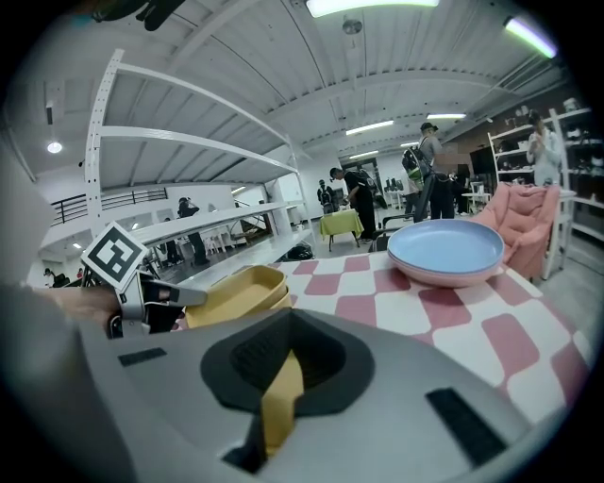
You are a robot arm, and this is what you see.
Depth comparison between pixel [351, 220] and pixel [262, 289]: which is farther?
pixel [351, 220]
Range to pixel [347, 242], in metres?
2.66
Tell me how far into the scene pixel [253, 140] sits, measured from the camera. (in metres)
1.41
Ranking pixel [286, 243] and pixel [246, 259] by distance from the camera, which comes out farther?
pixel [286, 243]
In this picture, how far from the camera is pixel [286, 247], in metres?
1.26
